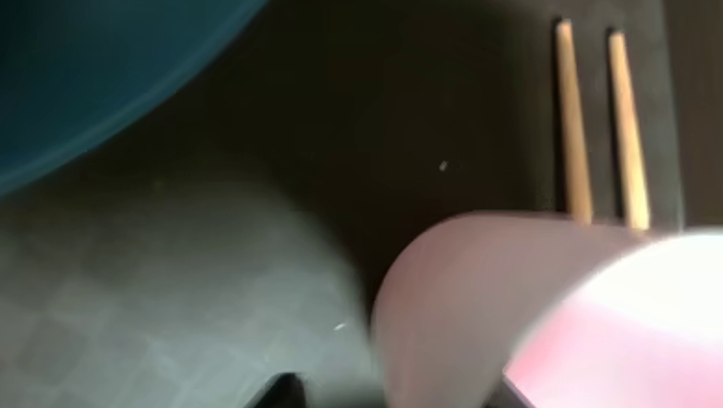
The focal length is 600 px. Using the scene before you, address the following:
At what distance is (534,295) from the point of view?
0.08 metres

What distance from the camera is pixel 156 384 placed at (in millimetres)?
149

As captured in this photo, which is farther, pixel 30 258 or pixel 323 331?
pixel 323 331

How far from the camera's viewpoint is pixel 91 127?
92 mm

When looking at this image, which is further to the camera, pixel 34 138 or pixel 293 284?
pixel 293 284

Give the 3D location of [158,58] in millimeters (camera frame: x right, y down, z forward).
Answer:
(-32, -23, 97)

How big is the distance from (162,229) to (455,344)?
8.1 cm

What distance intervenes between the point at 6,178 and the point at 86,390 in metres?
0.07

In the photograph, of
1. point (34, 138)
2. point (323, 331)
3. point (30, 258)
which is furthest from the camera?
point (323, 331)

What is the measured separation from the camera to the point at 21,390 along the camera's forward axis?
0.462 feet

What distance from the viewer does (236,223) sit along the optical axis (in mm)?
150

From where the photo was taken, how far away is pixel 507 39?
163mm

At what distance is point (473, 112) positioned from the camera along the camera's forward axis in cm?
16.3

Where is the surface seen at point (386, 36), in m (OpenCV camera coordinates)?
(0.007, -0.043, 0.154)

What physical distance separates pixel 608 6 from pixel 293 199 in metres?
0.11

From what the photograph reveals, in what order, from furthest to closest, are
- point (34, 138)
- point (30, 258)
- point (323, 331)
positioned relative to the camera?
point (323, 331)
point (30, 258)
point (34, 138)

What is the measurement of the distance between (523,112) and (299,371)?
3.67 inches

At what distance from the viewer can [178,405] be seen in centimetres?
15.1

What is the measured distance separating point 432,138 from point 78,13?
0.09 meters

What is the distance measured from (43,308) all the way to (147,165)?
40 mm

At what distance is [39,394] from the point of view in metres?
0.14

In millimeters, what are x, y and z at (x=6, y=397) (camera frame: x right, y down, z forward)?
(-80, 44, 140)

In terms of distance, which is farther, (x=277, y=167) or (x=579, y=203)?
(x=579, y=203)
